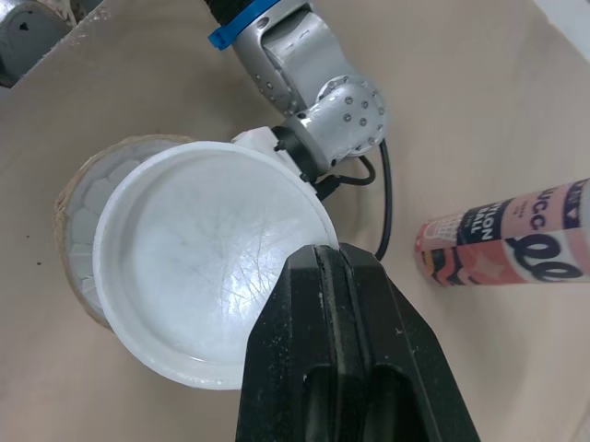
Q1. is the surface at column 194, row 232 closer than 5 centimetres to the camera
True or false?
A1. false

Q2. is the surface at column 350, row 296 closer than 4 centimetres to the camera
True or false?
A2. false

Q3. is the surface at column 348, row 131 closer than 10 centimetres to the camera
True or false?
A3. false

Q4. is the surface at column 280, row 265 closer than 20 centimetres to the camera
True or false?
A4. true

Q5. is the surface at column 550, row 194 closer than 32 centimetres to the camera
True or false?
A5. true

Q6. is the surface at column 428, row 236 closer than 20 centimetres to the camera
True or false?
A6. false

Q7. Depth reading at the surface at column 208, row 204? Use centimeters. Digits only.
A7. 10.3

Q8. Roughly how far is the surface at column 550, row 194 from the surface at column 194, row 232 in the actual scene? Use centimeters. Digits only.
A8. 24.3

